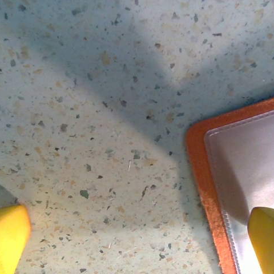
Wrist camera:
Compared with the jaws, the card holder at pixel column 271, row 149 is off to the right.
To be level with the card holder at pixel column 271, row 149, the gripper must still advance 1 cm.
